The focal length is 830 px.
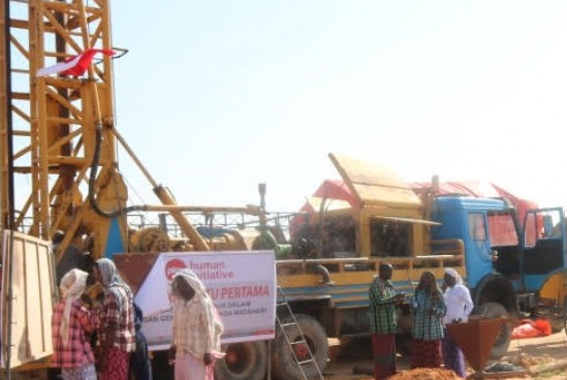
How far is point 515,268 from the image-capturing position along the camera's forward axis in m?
14.0

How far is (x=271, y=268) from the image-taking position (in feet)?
31.2

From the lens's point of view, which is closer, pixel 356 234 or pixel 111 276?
pixel 111 276

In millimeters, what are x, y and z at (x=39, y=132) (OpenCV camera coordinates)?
(-3290, -771, 11481)

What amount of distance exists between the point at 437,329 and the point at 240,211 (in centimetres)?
319

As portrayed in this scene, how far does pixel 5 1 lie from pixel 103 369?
4118 millimetres

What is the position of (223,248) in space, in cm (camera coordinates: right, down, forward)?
(-79, 77, 1100)

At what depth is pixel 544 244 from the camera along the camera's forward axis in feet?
45.0

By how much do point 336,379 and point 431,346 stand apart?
2.11 m

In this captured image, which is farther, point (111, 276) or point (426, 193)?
point (426, 193)

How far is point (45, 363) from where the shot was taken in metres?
8.24

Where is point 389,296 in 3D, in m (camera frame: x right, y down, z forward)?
(1.18, 1.19, 9.11)

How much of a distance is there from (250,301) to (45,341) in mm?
2413

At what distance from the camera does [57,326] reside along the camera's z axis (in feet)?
21.8

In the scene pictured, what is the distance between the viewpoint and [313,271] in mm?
10628

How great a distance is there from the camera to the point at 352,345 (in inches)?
512

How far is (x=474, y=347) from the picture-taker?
30.6ft

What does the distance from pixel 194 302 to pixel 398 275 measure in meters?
5.00

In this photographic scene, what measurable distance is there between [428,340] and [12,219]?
180 inches

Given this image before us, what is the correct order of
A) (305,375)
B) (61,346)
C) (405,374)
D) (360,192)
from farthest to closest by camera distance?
(360,192), (305,375), (405,374), (61,346)

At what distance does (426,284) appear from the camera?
894cm

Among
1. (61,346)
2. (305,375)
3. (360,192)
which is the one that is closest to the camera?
(61,346)

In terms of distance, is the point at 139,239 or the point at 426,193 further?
the point at 426,193
